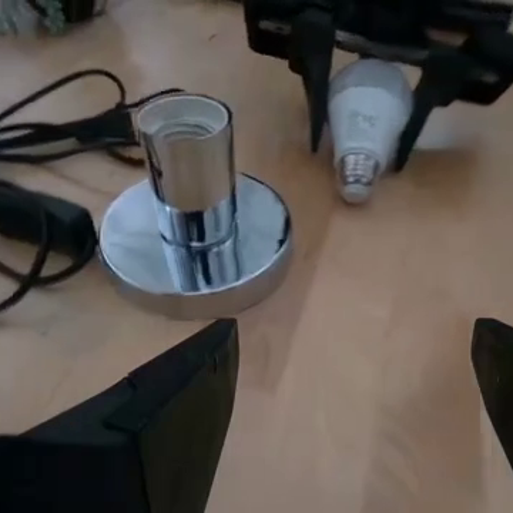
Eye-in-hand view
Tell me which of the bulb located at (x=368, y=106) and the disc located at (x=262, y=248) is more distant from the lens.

The bulb.

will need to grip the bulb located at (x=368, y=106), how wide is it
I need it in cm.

4.6 centimetres wide.

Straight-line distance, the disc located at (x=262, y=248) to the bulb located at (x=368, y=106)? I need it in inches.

Approximately 4.6 inches.

